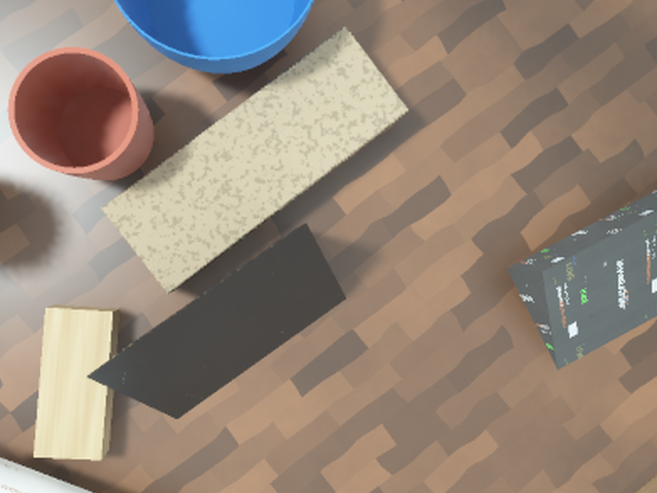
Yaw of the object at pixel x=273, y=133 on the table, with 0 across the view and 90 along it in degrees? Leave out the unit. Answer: 38
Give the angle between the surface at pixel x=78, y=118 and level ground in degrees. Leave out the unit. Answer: 0
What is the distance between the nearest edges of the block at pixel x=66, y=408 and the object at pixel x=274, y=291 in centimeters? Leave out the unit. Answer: 0.5
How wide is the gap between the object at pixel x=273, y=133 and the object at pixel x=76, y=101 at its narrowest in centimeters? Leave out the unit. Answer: 0.9
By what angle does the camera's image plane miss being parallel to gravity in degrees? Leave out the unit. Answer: 85
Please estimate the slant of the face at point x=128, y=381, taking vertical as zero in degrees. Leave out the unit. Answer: 29
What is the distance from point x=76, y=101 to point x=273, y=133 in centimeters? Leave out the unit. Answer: 12.5
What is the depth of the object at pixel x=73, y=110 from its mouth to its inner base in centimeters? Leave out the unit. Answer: 6.8
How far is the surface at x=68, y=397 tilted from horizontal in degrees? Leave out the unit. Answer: 0
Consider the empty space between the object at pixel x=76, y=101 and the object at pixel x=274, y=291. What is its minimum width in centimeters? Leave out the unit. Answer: 8.4
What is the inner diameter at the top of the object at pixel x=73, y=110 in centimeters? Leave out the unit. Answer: 6.0
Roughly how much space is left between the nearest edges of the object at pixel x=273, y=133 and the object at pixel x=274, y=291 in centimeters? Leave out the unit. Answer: 1.2
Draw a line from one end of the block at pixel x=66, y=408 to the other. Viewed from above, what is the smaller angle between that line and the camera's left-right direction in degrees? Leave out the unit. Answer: 86
